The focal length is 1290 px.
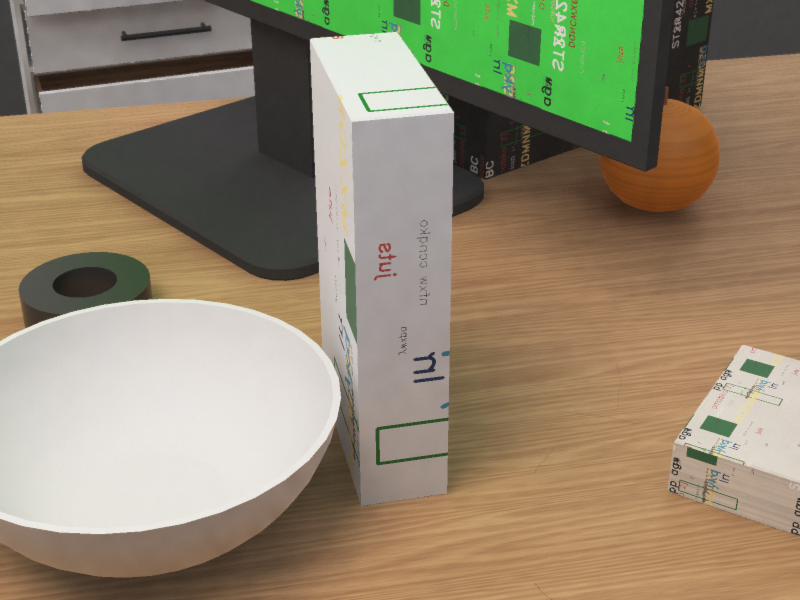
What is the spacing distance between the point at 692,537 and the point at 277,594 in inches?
6.47

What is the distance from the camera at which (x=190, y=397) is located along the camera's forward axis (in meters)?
0.56

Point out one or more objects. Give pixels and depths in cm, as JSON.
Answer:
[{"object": "bowl", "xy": [156, 433], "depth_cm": 55.9}, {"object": "monitor", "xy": [468, 55], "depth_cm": 62.4}]

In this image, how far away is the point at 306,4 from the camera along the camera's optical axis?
0.71 metres

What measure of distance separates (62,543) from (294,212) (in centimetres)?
33.5

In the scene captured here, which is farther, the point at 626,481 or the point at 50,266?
the point at 50,266

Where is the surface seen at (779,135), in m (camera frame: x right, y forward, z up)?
(0.254, 0.859, 0.110)

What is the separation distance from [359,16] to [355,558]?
0.31 meters

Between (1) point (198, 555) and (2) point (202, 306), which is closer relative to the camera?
(1) point (198, 555)

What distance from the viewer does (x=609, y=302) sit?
2.192 ft

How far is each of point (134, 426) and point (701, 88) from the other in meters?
0.51

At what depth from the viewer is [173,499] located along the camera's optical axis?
0.52 m

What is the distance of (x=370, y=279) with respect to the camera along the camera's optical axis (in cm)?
47.3

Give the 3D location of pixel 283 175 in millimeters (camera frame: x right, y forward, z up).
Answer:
(-71, 783, 76)

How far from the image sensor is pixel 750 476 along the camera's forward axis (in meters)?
0.51

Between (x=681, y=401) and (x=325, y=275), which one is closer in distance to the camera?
(x=325, y=275)

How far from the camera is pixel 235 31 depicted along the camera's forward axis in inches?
97.84

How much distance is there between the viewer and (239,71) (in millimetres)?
2449
